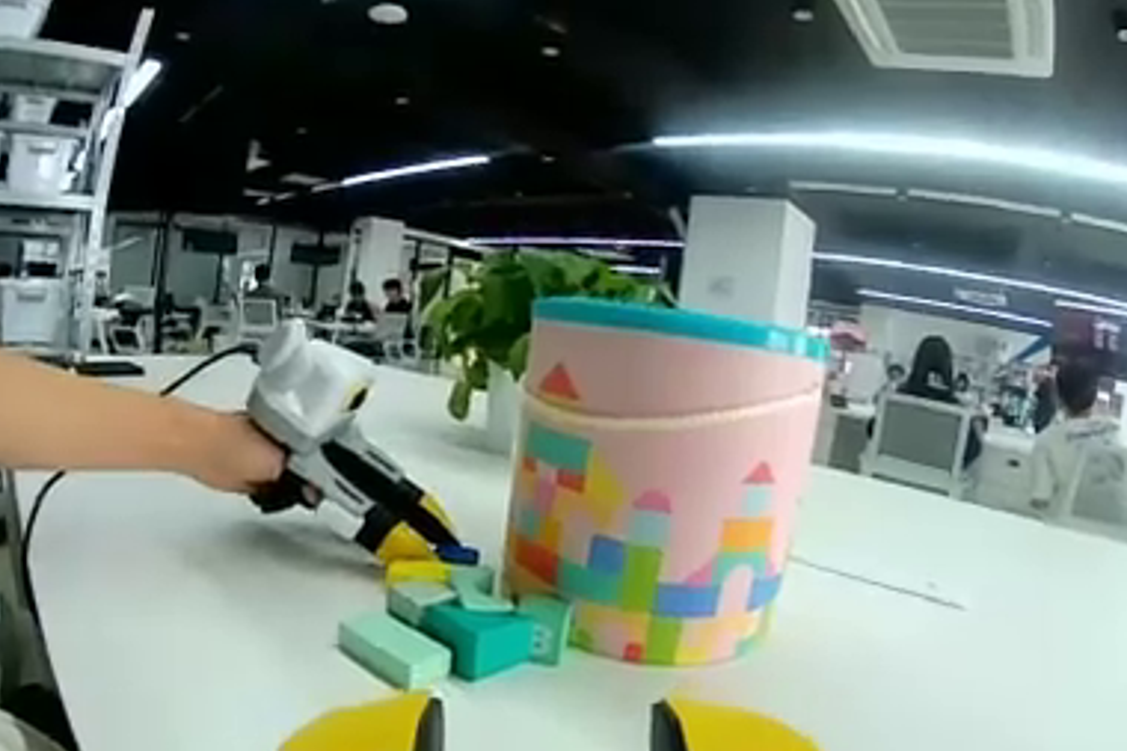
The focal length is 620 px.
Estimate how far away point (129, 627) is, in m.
0.29
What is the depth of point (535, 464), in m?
0.38
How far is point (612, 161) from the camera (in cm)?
497.9
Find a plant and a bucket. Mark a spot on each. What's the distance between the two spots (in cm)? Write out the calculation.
Plant: at (478, 322), depth ≈ 80.4 cm
Bucket: at (668, 422), depth ≈ 32.2 cm
Gap in the image plane ≈ 18.7 cm
Depth gap = 80.4 − 32.2 = 48.2 cm
Straight-line distance = √(gap in the image plane² + depth gap²) = √(18.7² + 48.2²) = 51.7 cm
